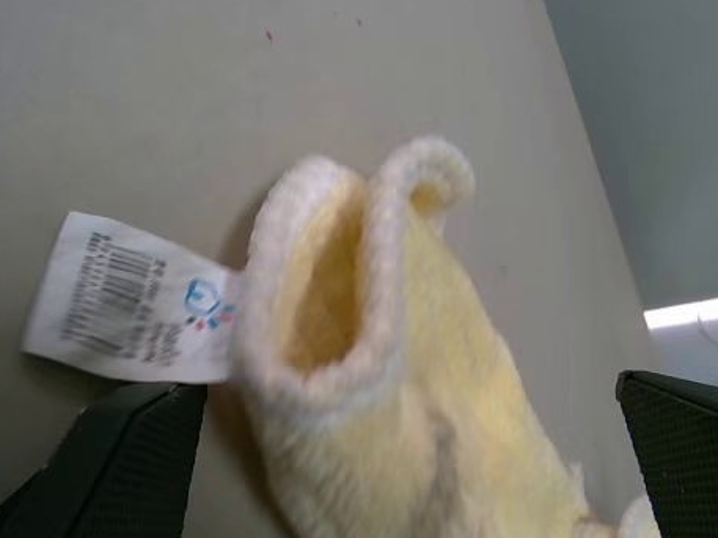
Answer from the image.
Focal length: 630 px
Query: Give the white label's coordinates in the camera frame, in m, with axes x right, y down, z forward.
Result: (-0.032, -0.005, 0.094)
